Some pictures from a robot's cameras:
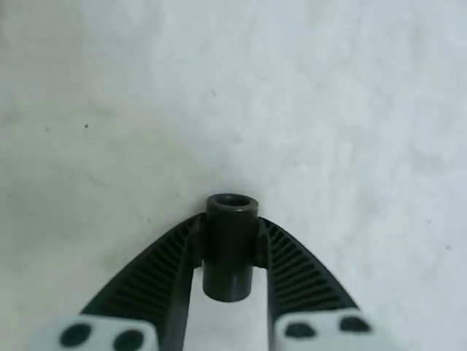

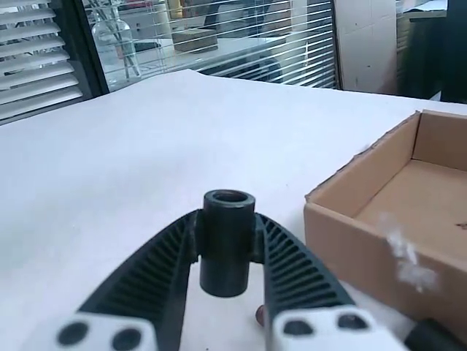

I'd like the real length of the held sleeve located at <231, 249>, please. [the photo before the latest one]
38 mm
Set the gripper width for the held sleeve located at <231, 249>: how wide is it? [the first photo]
19 mm
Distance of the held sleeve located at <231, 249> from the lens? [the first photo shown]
112 mm
